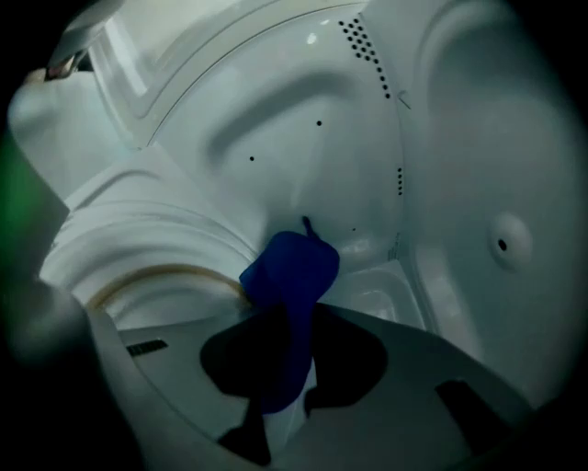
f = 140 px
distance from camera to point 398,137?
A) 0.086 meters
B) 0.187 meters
A
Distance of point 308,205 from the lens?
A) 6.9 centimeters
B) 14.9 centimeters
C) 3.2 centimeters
B
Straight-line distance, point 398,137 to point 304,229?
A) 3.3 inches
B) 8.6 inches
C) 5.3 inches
C
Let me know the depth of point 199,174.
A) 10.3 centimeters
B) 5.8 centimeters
A
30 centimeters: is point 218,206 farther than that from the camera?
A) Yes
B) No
B
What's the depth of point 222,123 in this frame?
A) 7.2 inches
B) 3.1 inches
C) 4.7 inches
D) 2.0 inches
B
